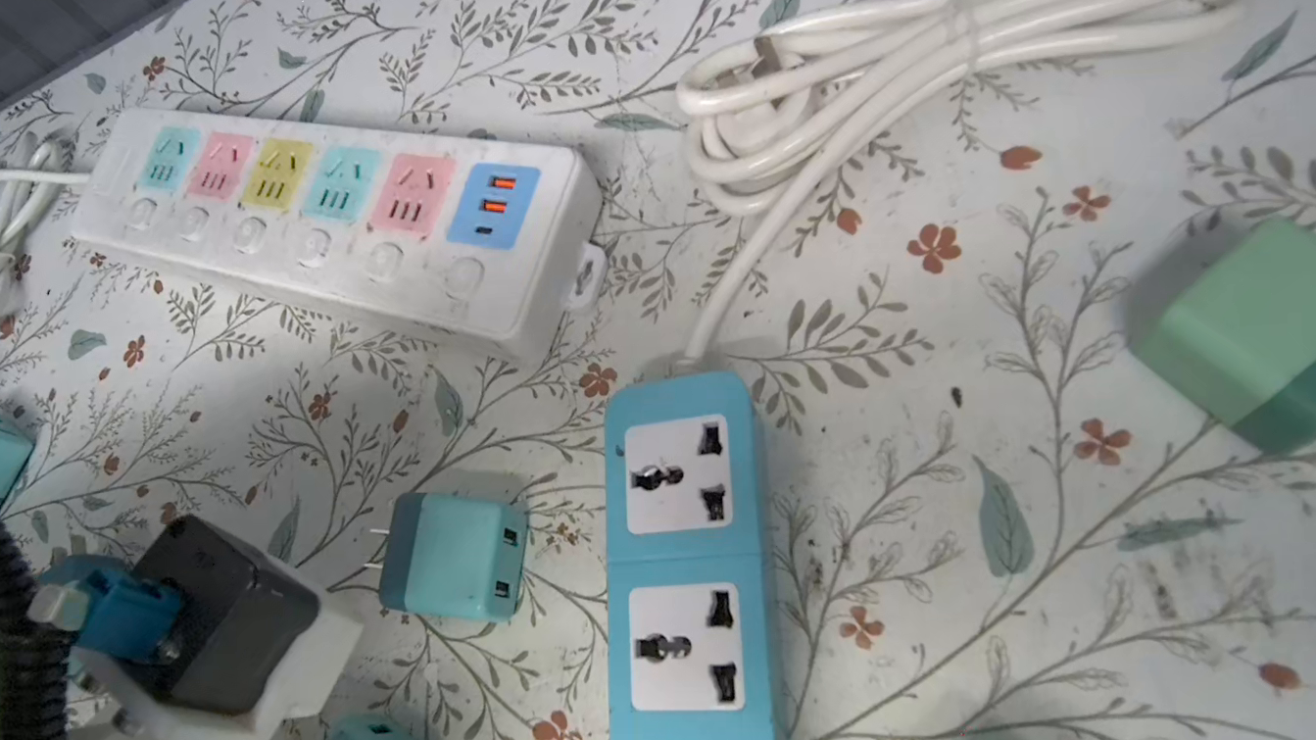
In a top-bottom mirrored copy of this photo, which side shows the green charger at pixel (1300, 327), right or left?
right
Suppose the green charger at pixel (1300, 327) gets packed so it sits right over the teal plug at pixel (458, 540). In the photo, does the green charger at pixel (1300, 327) move left or right?
left
Would it be wrong to say the teal plug at pixel (458, 540) is in the left half of the picture?
no
